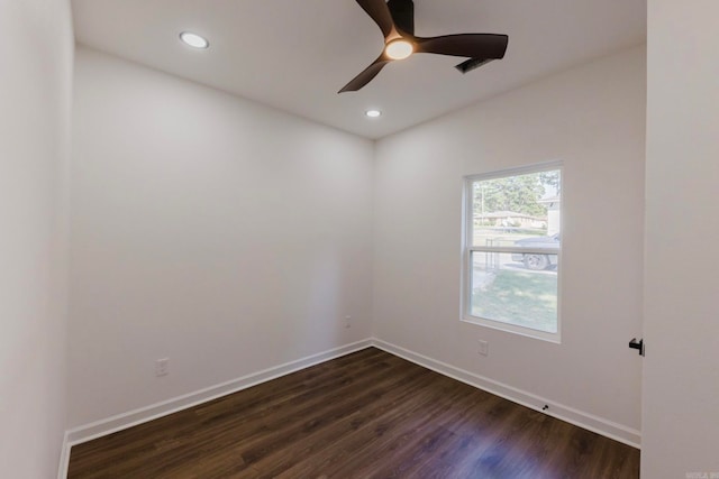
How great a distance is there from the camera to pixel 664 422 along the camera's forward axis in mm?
1014

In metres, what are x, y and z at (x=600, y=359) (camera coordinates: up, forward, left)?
(-0.87, 2.19, -1.75)

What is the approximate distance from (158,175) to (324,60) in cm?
156

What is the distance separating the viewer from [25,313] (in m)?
0.88

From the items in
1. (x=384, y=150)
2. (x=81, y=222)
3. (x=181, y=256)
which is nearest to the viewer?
(x=81, y=222)

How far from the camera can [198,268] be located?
257 cm

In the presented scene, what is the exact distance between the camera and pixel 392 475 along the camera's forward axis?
182cm

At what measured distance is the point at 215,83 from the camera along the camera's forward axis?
102 inches

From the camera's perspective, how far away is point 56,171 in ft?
4.65

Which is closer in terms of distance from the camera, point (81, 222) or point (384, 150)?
point (81, 222)

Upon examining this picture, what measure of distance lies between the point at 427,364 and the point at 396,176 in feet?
7.24

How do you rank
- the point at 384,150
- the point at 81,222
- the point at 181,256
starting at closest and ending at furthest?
1. the point at 81,222
2. the point at 181,256
3. the point at 384,150

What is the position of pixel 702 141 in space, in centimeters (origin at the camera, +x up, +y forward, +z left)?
(31, 96, -109)

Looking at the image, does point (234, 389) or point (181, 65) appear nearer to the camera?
point (181, 65)

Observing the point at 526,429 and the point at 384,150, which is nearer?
the point at 526,429

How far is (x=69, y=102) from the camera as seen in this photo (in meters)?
1.77

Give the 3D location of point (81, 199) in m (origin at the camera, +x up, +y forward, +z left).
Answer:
(0.28, 2.06, 1.90)

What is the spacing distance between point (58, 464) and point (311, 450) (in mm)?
1420

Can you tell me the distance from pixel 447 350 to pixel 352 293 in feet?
4.19

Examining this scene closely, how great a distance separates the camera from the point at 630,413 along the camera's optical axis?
2055 mm

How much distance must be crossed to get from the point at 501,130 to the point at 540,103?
351 millimetres

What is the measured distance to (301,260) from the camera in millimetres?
3260

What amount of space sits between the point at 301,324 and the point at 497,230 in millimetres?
2226
